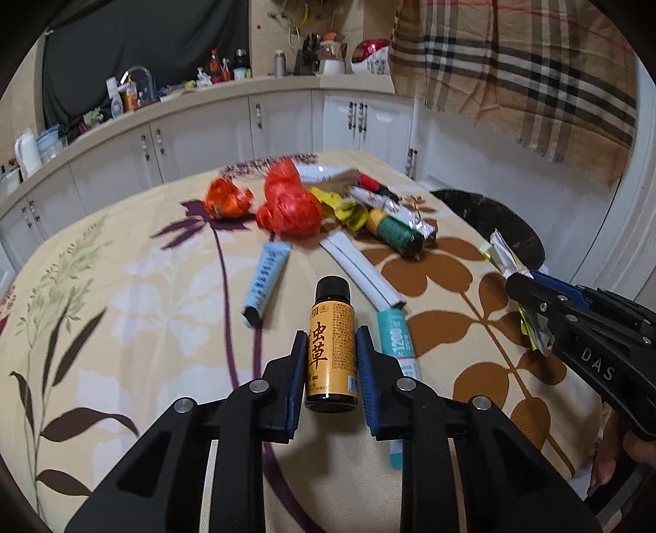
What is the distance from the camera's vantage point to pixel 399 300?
15.4 cm

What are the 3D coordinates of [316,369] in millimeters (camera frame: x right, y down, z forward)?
(-6, 38, 96)

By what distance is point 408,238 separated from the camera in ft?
0.628

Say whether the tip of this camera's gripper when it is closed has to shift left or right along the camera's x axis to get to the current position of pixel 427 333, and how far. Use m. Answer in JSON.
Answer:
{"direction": "right", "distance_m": 0.062}

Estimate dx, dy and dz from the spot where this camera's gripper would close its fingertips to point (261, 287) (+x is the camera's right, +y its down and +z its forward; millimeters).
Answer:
(-45, -27, 28)

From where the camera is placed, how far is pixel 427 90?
0.469 metres

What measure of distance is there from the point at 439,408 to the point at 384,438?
0.019m

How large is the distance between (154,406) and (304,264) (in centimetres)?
15.2

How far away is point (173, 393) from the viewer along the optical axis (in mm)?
116

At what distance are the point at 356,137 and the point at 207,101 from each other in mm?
638

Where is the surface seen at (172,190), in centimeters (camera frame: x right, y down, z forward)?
(-25.5, -13.6, 32.8)

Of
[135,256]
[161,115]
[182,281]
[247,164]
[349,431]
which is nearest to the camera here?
[349,431]

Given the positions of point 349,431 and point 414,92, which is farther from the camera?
point 414,92

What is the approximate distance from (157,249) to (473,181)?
0.662 m

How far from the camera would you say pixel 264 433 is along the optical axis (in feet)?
0.201

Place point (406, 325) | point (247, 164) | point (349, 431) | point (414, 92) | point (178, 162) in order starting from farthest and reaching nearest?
point (178, 162)
point (414, 92)
point (247, 164)
point (406, 325)
point (349, 431)

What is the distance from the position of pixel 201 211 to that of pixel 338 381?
266 millimetres

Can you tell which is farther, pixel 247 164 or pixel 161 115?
pixel 161 115

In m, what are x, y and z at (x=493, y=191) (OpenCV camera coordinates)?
(0.389, -0.203, 0.492)

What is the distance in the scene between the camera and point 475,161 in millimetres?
503

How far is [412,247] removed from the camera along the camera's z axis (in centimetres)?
19.6

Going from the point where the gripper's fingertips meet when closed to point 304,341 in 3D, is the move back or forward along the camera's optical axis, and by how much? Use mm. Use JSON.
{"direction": "back", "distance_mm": 24}

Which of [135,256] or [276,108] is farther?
[276,108]

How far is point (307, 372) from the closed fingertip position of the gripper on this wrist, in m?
0.034

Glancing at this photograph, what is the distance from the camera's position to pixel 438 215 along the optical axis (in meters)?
0.258

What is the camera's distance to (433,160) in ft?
2.050

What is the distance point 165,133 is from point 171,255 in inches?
37.28
